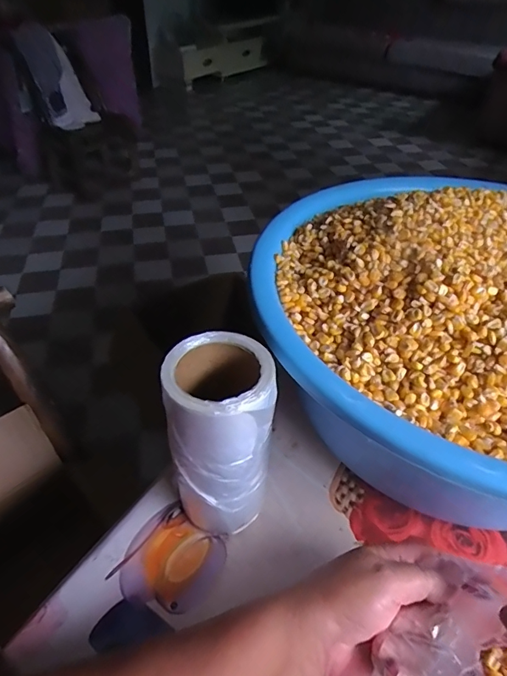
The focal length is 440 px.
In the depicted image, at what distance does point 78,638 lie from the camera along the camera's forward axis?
1.110 feet

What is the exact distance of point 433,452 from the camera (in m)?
0.273

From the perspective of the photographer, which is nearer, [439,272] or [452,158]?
[439,272]

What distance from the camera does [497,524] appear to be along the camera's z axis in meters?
0.387

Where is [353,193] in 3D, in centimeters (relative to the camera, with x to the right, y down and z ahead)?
(12.0, -17.3, 52.5)

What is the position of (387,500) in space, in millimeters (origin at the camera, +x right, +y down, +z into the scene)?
(129, 157, 425)

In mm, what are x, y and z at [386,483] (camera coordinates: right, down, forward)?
(123, 135, 407)

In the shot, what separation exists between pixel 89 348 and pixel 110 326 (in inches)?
3.64

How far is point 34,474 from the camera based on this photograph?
63.1 centimetres

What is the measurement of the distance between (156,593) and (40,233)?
1.752 metres

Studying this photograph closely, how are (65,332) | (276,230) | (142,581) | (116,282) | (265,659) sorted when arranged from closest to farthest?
1. (265,659)
2. (142,581)
3. (276,230)
4. (65,332)
5. (116,282)

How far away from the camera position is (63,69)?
215.3 cm

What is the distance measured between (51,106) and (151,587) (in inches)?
90.70

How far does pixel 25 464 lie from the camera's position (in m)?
0.619

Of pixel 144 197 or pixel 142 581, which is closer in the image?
pixel 142 581

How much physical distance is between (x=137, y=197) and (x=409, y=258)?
6.070 ft

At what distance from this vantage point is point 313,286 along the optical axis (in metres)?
0.399

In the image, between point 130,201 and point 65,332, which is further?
point 130,201

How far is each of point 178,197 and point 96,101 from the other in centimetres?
65.3

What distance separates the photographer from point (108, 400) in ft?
4.107

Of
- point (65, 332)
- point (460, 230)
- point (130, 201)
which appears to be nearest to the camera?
point (460, 230)

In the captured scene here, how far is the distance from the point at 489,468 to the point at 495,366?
0.093 metres

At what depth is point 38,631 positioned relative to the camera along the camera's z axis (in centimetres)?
34.0
